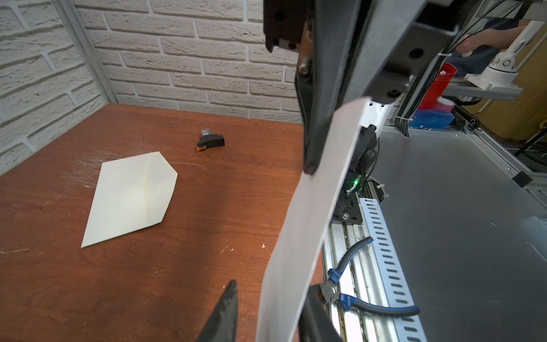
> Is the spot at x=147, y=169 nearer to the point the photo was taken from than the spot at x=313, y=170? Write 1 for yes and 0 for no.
0
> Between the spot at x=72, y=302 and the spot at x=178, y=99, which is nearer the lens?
The spot at x=72, y=302
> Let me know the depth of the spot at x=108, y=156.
Approx. 48.7 cm
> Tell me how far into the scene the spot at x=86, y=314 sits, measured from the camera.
Approx. 26.8 cm
